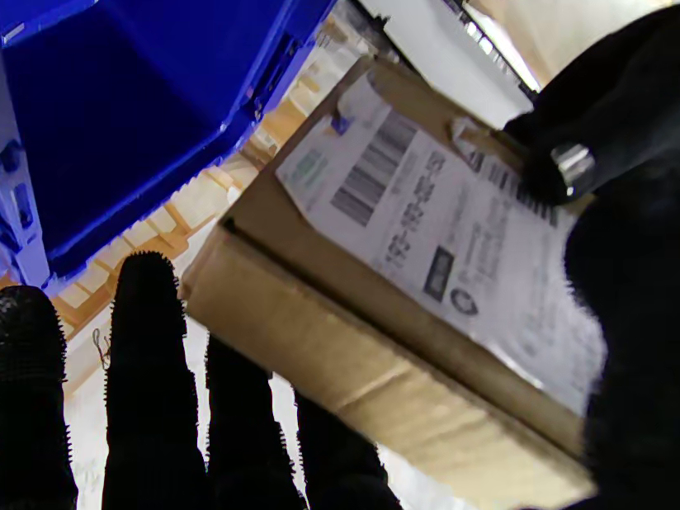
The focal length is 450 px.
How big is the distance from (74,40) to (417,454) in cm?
33.8

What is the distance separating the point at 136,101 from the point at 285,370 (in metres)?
0.278

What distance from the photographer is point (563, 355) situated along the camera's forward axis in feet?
0.368

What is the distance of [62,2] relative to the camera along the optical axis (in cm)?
28.0

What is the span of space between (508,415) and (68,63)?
33.4 cm

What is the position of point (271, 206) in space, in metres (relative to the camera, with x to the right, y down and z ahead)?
(-0.015, -0.010, 0.096)

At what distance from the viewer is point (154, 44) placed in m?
0.311

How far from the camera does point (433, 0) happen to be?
2050mm

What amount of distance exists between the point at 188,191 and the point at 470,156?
0.757m

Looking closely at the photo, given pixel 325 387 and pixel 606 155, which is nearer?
pixel 325 387

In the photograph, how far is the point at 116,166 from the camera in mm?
284

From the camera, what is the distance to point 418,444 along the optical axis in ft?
0.340

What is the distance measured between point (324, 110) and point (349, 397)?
0.250ft

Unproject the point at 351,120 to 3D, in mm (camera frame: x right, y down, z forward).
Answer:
(2, -37, 127)

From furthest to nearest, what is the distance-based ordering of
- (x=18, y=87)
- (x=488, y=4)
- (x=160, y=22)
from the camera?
(x=488, y=4)
(x=160, y=22)
(x=18, y=87)

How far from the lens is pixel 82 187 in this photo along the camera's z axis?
267 mm

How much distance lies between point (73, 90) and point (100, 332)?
439 mm

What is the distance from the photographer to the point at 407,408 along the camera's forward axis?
9.8 cm

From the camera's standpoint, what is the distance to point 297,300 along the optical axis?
8.9cm

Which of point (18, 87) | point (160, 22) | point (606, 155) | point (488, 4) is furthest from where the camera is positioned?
point (488, 4)

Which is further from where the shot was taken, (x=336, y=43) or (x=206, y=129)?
(x=336, y=43)

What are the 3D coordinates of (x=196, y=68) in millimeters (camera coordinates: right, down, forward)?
(-100, -130, 305)

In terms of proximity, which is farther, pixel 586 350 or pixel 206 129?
pixel 206 129
